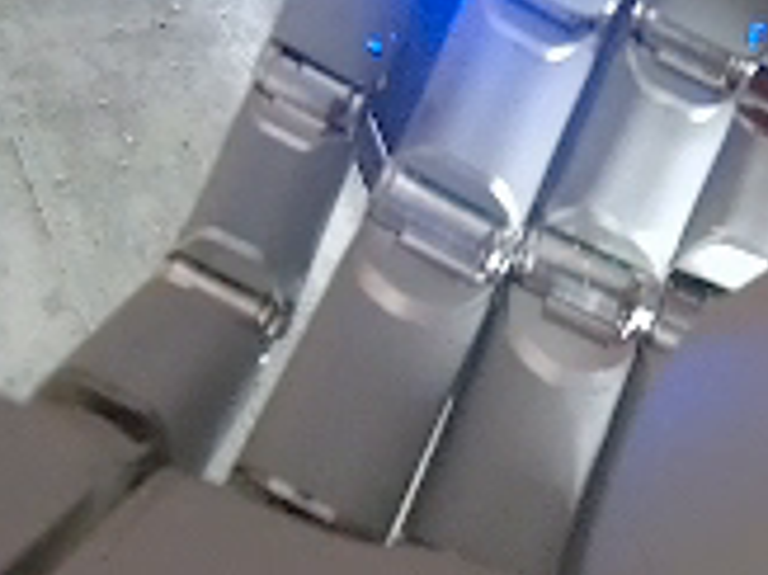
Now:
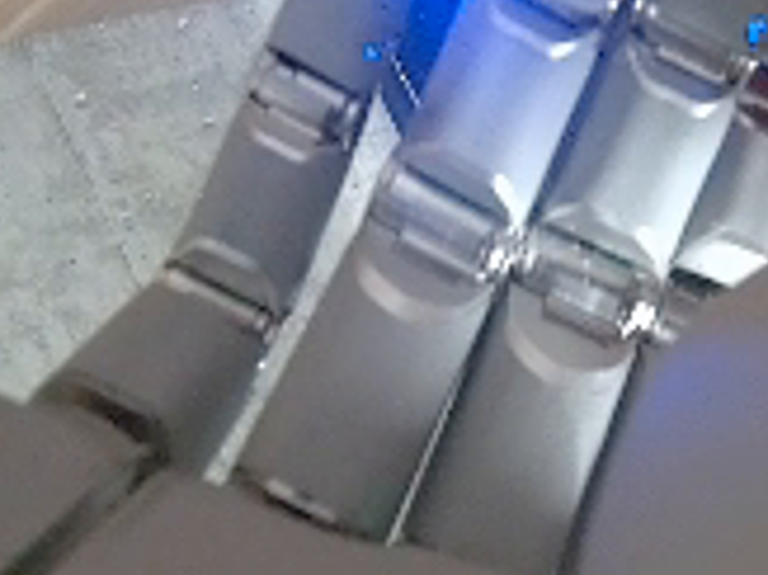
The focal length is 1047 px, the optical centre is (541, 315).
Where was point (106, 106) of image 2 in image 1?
out of view
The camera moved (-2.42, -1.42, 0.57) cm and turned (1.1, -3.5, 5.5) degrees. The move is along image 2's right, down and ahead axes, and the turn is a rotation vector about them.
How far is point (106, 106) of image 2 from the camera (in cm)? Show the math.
Match in image 1: out of view, so can't triangulate
Estimated depth ≈ 57.6 cm
